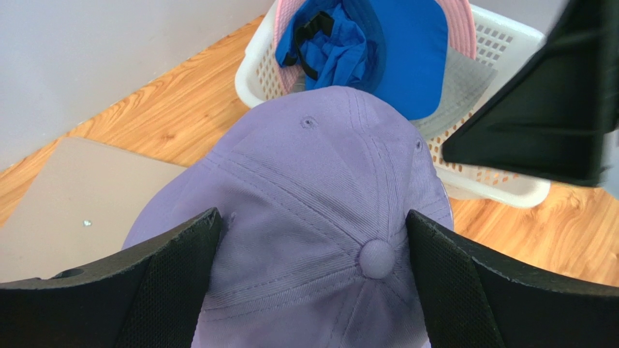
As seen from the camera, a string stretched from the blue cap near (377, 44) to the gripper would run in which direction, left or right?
Left.
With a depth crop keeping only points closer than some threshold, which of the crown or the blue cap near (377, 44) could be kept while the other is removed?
The crown.
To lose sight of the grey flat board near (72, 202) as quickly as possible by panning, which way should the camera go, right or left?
Right.
